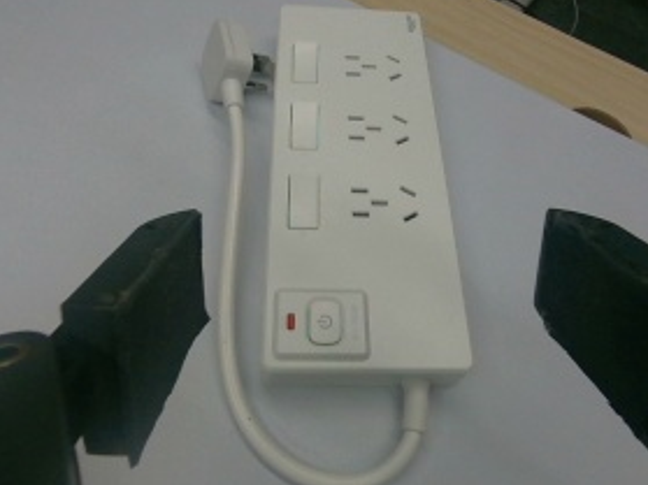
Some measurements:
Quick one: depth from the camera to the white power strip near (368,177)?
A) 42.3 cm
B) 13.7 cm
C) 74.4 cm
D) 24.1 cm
D
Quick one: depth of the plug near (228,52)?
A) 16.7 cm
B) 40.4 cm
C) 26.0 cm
C
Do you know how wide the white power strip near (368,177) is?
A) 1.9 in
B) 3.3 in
B
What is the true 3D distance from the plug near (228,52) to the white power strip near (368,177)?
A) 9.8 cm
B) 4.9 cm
A
